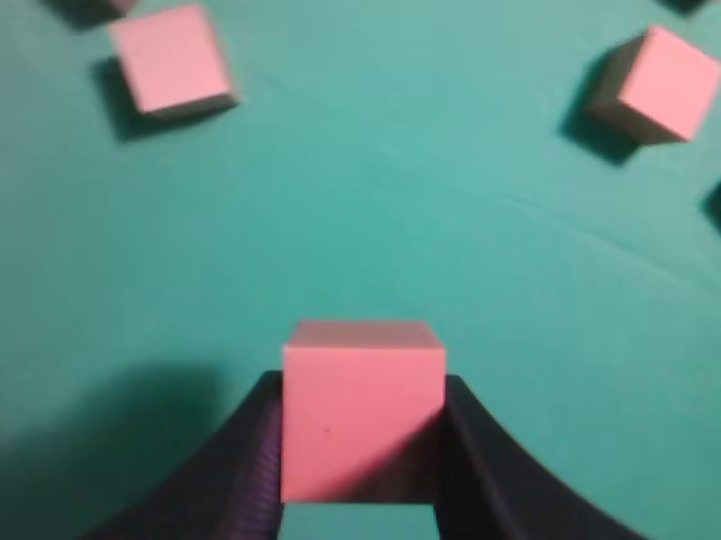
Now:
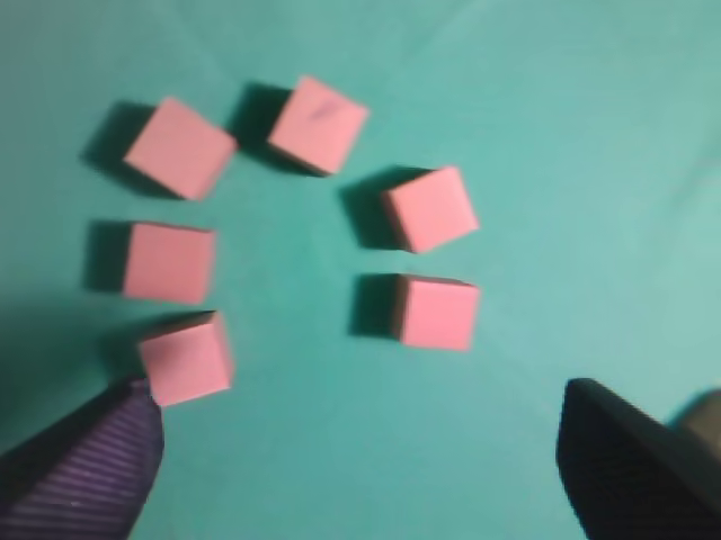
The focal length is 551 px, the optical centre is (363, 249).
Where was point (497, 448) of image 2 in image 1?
[383, 224]
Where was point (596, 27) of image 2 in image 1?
out of view
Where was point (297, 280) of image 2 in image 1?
[51, 90]
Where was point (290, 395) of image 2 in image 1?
[100, 232]
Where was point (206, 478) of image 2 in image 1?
[45, 355]
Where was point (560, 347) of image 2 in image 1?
[418, 74]
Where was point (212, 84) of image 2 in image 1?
out of view
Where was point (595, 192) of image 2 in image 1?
out of view
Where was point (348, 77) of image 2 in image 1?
out of view
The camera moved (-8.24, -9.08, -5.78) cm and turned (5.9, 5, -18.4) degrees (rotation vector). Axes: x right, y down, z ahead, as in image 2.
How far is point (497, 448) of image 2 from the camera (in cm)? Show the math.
Same point in image 1: (383, 224)
Lens distortion: small
With the camera's turn undone = (383, 224) rotated by (-5.9, -5, 18.4) degrees = (333, 280)
Parallax in y = 280 − 448 = -168 px
Pixels from centre = 280 − 249 = 31 px
Depth = (focal length × move down − pixels from centre × move ahead) / parallax = (551 × (-9.08) − 31 × (-5.78)) / (-168) = (-5003.08 − (-179.18)) / (-168) = -4823.9 / (-168) = 28.7 cm
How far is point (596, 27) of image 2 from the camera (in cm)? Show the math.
Same point in image 1: out of view, so can't triangulate
Depth ≈ 27.7 cm
